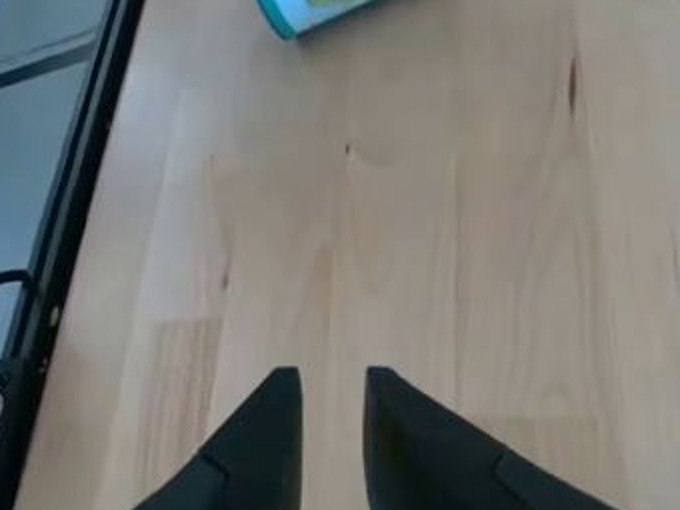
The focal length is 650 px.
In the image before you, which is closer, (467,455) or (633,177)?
(467,455)

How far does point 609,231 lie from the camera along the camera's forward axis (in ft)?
0.712

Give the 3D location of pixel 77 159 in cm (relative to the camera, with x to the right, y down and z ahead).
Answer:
(-14.5, -5.3, 34.6)

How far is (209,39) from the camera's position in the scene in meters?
0.350

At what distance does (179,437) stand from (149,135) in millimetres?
166

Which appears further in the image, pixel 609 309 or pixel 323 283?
pixel 323 283

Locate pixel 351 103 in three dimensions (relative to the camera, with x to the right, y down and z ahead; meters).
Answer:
(0.004, -0.066, 0.287)

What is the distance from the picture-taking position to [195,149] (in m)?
0.314

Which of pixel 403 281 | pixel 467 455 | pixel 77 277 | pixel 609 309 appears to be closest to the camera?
pixel 467 455

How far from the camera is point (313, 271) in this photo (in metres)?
0.254

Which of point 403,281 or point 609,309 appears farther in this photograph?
point 403,281

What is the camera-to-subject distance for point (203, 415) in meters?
0.243

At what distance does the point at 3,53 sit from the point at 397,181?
1.933 m

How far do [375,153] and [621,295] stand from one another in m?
0.110

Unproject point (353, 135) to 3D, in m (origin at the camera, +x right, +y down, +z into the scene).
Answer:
(0.005, -0.050, 0.278)

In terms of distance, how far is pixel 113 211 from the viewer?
0.318 metres

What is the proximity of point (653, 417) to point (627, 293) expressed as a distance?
38mm

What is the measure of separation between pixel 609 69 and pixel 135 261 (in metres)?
0.210

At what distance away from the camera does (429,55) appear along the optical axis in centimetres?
28.2

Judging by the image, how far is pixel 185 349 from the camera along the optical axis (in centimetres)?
26.0

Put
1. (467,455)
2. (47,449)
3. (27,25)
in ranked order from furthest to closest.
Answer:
(27,25) > (47,449) > (467,455)

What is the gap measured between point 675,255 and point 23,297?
276 millimetres

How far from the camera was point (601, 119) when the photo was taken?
0.237 meters
